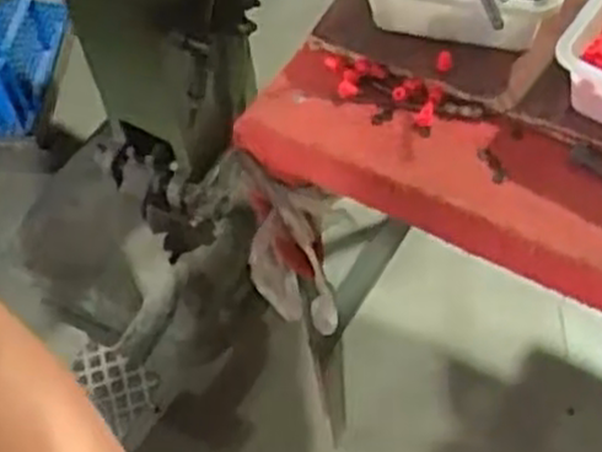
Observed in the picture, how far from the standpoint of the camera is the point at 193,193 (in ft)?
4.889

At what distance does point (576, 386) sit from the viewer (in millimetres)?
1433

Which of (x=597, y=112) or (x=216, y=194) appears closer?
(x=597, y=112)

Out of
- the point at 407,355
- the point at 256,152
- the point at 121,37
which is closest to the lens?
the point at 256,152

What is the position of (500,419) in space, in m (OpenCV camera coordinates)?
(0.314, 0.304, 1.415)

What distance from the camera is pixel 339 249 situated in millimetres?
1628

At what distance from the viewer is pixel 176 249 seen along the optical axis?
5.005 ft

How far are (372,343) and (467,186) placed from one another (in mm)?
782

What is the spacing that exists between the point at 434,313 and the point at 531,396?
202 millimetres

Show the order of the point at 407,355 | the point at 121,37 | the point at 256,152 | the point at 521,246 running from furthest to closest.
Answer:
the point at 407,355, the point at 121,37, the point at 256,152, the point at 521,246

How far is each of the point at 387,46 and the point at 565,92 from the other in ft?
0.535

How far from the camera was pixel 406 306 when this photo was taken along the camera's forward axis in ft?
4.797

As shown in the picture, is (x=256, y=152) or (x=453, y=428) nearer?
(x=256, y=152)

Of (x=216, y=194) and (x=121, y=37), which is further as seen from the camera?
(x=216, y=194)

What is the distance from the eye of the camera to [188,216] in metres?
1.501

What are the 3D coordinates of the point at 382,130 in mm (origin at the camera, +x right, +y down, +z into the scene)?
(69, -80, 761)

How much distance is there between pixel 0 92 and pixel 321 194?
0.966m

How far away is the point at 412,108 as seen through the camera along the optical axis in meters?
0.765

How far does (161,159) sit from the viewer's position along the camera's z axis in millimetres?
1528

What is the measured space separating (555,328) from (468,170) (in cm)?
79.7

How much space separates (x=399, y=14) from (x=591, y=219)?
23.5cm

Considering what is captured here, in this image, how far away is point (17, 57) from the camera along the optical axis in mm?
1720

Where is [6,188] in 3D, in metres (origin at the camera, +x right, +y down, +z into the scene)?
(-0.521, -0.067, 1.686)
